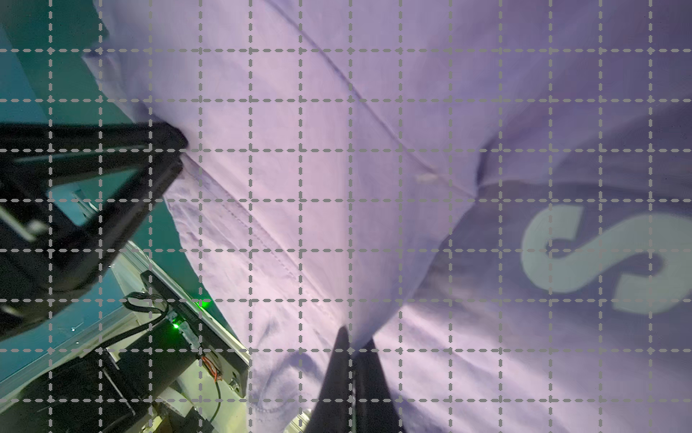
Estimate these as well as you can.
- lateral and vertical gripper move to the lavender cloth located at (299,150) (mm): left by 16; up by 64
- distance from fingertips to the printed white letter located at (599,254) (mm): 82
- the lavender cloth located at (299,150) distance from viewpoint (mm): 86
